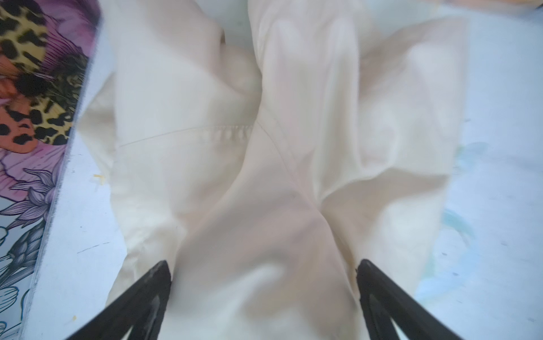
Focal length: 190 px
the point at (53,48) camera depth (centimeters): 22.9
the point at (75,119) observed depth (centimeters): 27.0
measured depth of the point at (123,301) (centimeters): 6.9
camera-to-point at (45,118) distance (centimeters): 23.8
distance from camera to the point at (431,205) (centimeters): 12.8
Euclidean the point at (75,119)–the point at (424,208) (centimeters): 41.2
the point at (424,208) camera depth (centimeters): 12.8
